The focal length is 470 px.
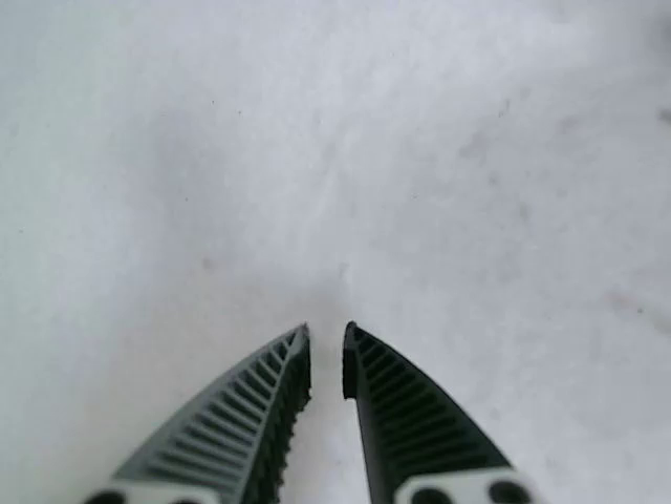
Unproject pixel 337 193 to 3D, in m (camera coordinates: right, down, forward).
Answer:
(0.001, -0.021, 0.171)

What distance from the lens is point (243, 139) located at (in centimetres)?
18.5

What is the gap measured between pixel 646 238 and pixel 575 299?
0.03 m

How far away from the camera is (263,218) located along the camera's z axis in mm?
175

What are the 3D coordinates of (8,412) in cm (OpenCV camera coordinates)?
(-12.5, 6.2, 18.2)

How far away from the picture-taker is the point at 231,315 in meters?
0.17

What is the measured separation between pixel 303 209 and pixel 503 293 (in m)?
0.07

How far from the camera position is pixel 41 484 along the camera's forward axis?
17.2cm

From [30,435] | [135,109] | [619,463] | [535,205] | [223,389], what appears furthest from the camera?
[135,109]

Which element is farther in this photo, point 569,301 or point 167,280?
point 167,280

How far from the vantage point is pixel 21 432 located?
0.18 meters

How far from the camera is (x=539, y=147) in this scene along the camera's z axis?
0.16 m

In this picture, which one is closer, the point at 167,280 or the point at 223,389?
the point at 223,389

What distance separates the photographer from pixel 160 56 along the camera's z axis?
8.04 inches

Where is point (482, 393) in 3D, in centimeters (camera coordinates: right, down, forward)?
(4.5, 4.3, 14.5)

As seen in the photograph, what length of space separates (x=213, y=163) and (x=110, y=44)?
8.3cm

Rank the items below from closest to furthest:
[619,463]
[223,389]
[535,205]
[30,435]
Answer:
[223,389]
[619,463]
[535,205]
[30,435]

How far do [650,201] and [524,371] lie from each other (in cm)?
6.5

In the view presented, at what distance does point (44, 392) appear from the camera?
18.0 centimetres

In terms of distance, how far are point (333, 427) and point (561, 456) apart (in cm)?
6.7

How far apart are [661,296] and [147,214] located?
0.18m

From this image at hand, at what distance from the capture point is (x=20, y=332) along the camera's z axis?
0.19m

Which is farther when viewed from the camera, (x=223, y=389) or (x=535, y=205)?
(x=535, y=205)
